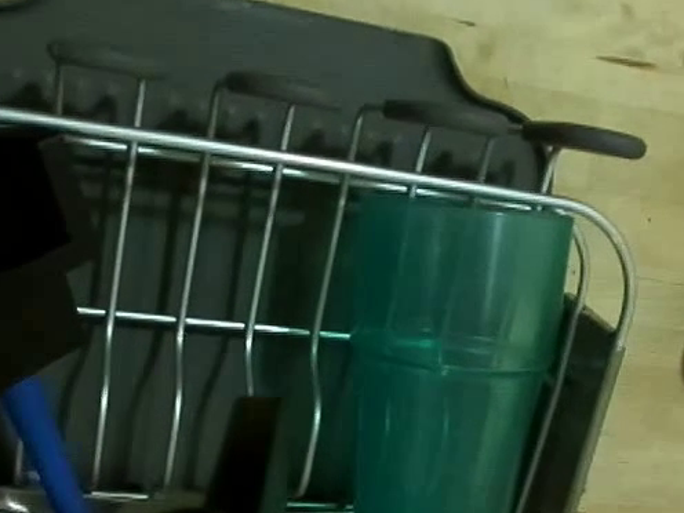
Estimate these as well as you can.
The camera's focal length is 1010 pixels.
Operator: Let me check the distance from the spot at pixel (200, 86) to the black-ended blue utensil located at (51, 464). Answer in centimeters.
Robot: 16.7
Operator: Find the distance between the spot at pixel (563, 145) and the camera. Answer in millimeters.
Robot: 469
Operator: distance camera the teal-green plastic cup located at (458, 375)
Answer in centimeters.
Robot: 37.9
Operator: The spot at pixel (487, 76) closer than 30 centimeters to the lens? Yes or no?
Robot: No
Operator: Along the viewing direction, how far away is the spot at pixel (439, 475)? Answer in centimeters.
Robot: 39.1
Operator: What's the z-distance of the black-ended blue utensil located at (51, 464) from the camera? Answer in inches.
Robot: 15.4
